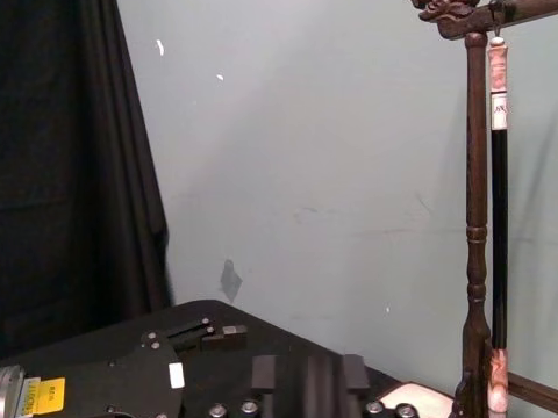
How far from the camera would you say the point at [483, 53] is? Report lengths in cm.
It's about 27.5 cm away.
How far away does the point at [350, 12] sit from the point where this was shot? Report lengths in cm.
About 47.4 cm from the camera.
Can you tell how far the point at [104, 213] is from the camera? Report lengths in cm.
Estimated at 89.4 cm.
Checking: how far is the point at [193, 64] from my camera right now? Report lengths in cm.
Approximately 73.5 cm.
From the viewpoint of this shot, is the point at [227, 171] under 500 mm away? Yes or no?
No
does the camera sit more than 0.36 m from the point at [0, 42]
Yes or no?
Yes
